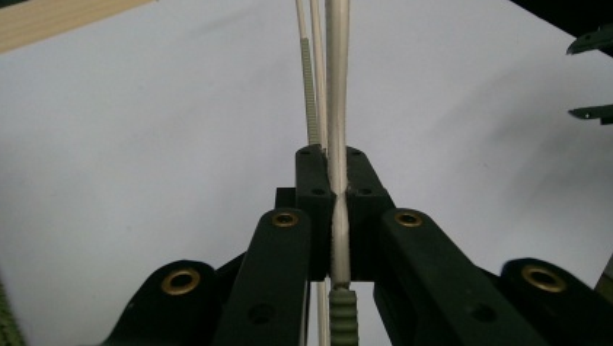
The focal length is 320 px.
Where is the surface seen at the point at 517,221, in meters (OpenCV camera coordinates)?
(0.180, 0.042, 0.267)

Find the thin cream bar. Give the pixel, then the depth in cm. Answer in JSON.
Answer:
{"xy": [335, 86], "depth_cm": 8.5}

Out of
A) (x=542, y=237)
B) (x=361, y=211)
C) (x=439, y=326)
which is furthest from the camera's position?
(x=542, y=237)

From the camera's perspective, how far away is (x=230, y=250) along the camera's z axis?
0.23 metres

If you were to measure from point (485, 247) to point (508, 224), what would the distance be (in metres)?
0.04

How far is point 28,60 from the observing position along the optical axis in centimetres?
28.7

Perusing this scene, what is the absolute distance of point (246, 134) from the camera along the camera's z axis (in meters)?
0.28

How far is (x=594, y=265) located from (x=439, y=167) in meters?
0.14

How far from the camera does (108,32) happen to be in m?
0.32

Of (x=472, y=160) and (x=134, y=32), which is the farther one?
(x=134, y=32)

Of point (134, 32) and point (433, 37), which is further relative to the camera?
point (433, 37)

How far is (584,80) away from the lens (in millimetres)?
374

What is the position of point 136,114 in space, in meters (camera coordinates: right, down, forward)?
(-0.148, -0.051, 0.273)

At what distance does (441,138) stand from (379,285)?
9.94 inches

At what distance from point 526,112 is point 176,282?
1.273ft

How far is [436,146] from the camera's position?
297 mm

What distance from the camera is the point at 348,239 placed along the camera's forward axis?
87mm

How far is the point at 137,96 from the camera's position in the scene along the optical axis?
0.28m
